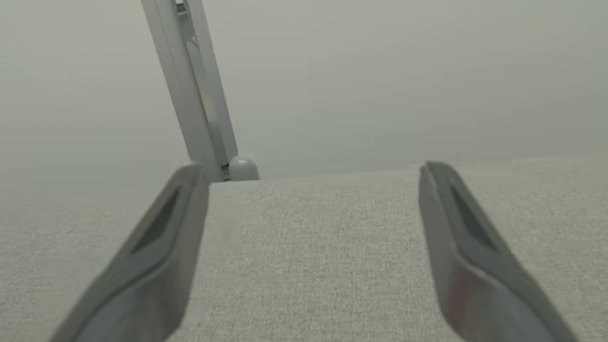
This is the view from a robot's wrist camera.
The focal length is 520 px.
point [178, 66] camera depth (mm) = 680
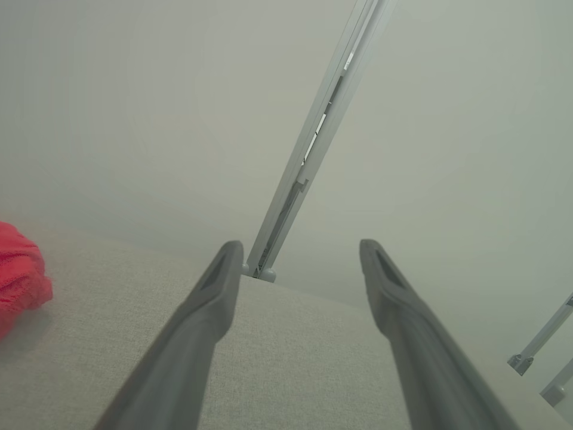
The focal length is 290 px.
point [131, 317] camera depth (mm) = 294
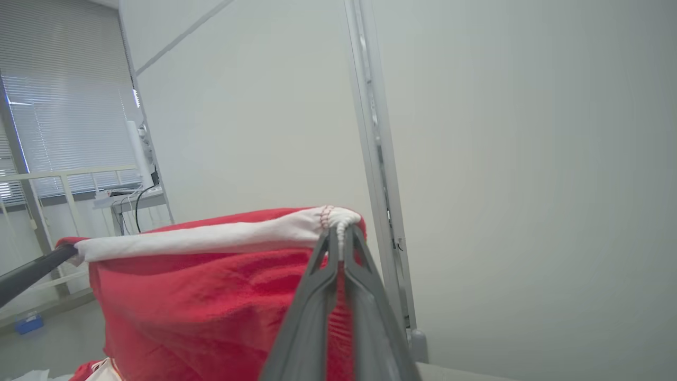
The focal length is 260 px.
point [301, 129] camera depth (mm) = 721
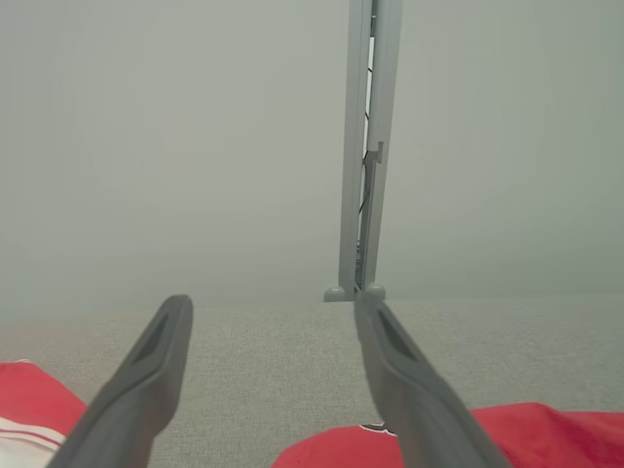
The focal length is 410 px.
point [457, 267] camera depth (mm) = 779
